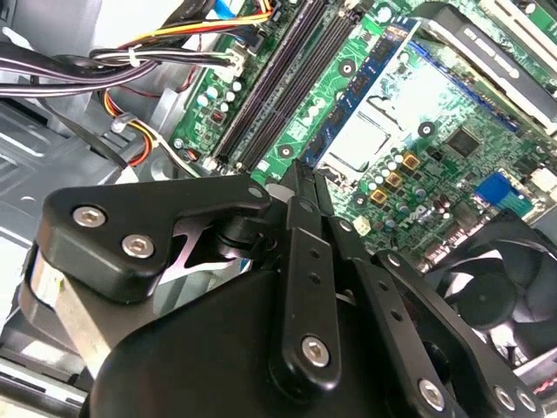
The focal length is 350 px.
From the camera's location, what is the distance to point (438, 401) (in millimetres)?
66

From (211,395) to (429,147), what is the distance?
25.0cm

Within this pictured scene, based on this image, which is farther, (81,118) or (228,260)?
(81,118)

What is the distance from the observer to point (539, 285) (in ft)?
0.611

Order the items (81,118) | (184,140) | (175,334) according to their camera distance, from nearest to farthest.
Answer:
(175,334)
(81,118)
(184,140)

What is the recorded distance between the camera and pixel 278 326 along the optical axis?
7.0 centimetres

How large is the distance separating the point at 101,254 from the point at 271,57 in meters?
0.196

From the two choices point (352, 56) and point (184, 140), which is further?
point (184, 140)

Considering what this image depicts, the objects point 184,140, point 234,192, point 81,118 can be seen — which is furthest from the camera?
point 184,140

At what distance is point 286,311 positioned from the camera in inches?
2.79

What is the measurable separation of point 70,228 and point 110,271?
0.013 metres

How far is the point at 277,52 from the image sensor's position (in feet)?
0.744

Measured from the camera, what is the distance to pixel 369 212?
0.962ft

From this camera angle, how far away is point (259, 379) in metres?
0.063

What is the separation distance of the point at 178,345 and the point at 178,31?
0.576 ft

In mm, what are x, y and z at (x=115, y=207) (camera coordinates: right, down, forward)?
(-39, 0, 82)

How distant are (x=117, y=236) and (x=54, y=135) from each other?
0.842ft

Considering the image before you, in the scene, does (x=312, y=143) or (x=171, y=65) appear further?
(x=171, y=65)

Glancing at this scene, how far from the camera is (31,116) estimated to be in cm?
27.6

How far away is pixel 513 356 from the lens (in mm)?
189

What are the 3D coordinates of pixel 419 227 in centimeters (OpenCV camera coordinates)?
(12.3, 1.9, 29.8)

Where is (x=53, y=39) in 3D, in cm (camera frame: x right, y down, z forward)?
(-17.0, -12.6, 25.9)

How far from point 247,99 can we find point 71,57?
0.106 metres
